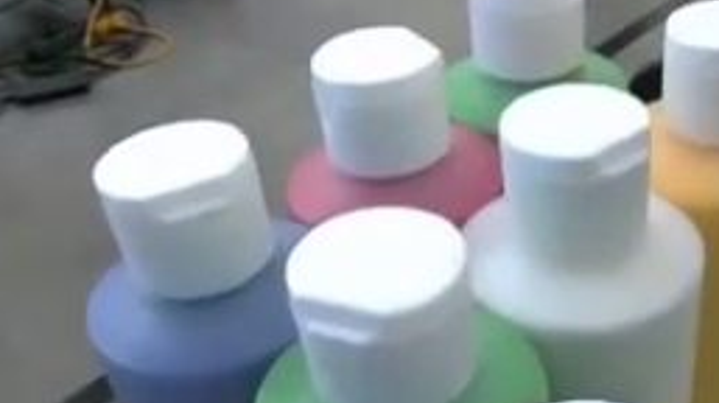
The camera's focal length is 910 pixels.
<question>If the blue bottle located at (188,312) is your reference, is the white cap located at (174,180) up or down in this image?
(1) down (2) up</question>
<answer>2</answer>
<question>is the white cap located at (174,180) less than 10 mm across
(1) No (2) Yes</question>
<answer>1</answer>
